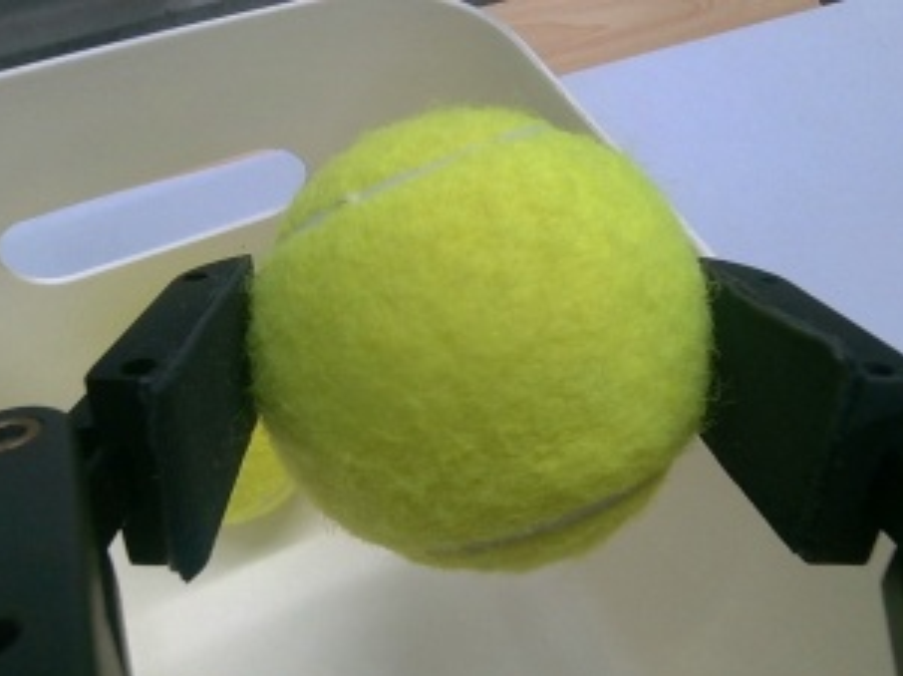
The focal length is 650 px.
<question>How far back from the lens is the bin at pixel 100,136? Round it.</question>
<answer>about 15 centimetres</answer>
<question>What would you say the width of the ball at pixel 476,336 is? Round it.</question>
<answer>about 7 centimetres</answer>
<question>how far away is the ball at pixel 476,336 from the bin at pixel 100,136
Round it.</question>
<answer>about 12 centimetres</answer>
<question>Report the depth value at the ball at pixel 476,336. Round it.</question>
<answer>about 8 centimetres</answer>
